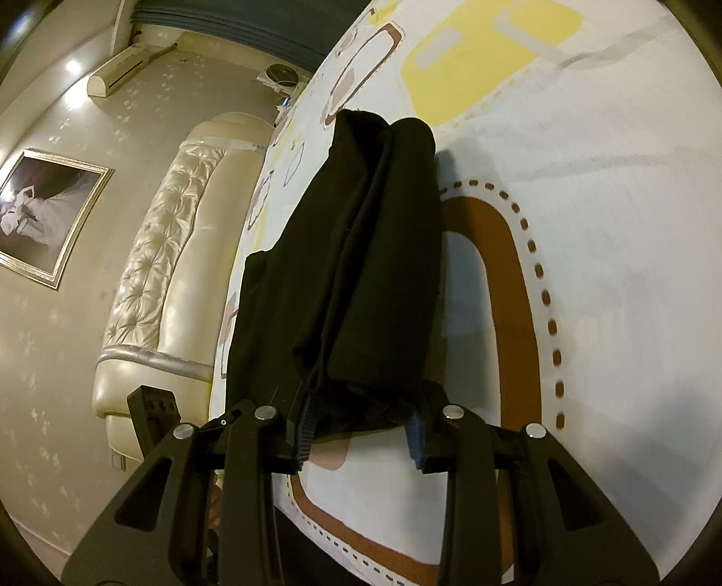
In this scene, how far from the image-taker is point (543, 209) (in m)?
0.100

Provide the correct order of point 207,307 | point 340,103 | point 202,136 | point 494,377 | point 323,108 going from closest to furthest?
point 494,377 → point 340,103 → point 323,108 → point 207,307 → point 202,136

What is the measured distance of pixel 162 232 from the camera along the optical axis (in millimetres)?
1063

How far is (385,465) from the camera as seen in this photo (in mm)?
140

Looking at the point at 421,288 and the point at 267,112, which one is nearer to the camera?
the point at 421,288

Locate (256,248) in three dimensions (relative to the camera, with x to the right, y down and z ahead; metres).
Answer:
(-0.285, -0.114, 0.722)

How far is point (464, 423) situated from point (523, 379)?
4.2cm

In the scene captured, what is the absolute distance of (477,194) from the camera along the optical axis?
0.136 metres

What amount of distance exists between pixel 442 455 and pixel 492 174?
13.5cm

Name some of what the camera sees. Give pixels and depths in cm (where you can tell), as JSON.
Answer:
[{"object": "sheet", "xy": [609, 226]}, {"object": "cream tufted headboard", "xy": [158, 271], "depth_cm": 98.7}, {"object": "pants", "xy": [361, 253], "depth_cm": 10.5}]

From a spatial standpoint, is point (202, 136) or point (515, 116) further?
point (202, 136)

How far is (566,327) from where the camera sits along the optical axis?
0.082 metres

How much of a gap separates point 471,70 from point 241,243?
108.6 cm

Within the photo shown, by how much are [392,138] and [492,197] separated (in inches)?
2.35

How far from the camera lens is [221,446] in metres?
0.065

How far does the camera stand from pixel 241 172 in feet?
4.297

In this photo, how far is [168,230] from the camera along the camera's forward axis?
1.079m

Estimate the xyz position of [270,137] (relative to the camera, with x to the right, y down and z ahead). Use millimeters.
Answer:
(-575, -971, 1510)
